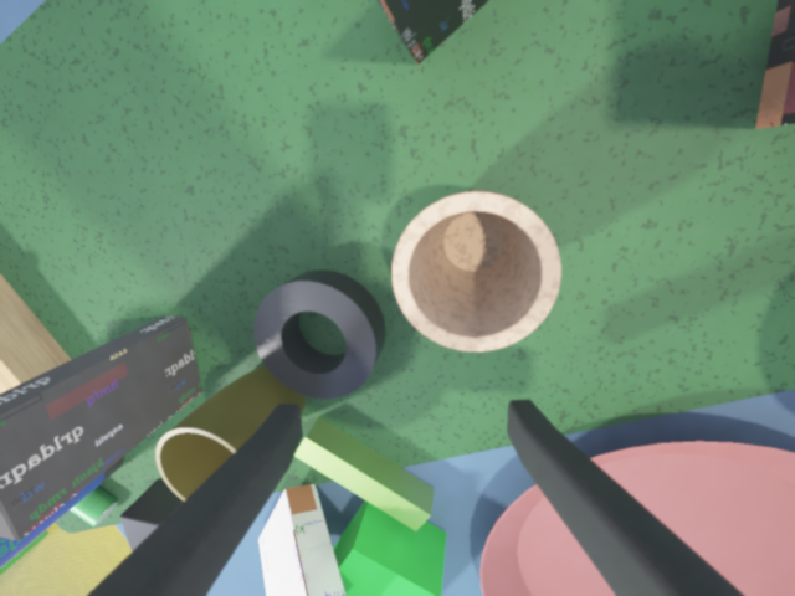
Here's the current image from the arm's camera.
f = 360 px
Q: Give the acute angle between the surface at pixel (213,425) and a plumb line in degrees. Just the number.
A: 0
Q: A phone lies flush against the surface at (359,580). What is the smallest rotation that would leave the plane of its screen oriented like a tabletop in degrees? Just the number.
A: 0
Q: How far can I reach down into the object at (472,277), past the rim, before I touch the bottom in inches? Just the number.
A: 2.1
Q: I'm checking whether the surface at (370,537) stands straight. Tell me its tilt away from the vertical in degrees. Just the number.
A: 0
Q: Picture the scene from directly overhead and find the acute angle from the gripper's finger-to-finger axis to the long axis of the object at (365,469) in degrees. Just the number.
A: 32
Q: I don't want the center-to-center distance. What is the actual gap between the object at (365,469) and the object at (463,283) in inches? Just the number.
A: 4.2
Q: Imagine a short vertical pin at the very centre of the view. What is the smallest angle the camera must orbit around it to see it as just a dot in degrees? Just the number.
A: 23
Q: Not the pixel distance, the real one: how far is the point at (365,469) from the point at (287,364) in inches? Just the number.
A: 2.8
